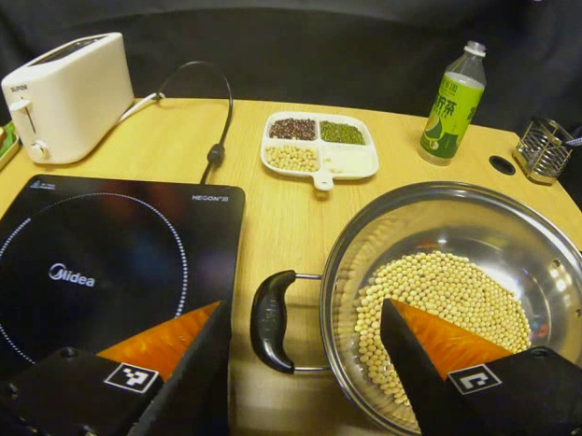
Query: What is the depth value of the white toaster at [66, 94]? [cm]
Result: Estimated at 25.7 centimetres.
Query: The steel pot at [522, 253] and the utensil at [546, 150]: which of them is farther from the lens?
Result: the utensil
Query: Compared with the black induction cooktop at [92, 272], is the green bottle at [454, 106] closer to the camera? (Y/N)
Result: N
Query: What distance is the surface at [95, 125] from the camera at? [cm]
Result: The camera is 33.8 centimetres from the surface at [95, 125].
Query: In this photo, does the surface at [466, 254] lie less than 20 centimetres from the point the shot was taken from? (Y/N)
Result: N
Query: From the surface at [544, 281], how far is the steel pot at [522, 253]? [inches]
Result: They're about 1.7 inches apart.
